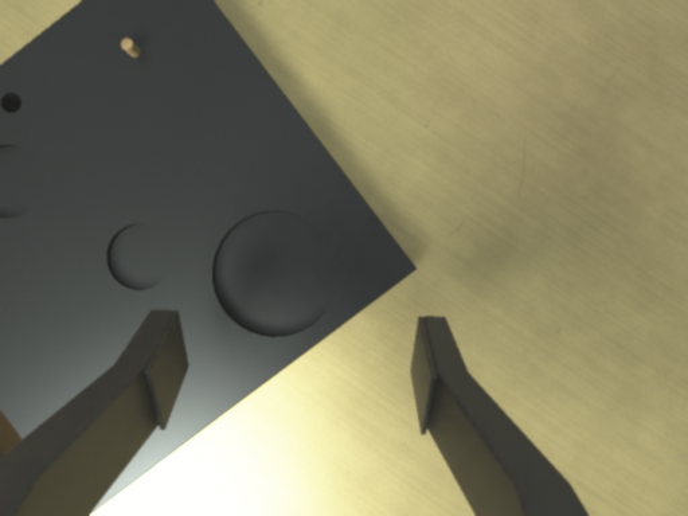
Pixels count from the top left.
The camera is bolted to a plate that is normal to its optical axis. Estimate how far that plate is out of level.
Approximately 2 degrees
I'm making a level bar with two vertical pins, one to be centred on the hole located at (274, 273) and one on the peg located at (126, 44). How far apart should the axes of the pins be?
Approximately 0.10 m
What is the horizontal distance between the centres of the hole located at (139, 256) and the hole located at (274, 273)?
Approximately 0.05 m
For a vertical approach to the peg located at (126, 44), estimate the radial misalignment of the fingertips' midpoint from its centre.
Approximately 0.12 m
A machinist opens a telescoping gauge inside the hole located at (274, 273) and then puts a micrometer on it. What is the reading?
Approximately 0.05 m
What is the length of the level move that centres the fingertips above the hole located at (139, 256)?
Approximately 0.07 m
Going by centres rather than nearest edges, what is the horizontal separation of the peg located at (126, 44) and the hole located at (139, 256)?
Approximately 0.08 m
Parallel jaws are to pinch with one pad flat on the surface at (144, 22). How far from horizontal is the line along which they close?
Approximately 90 degrees
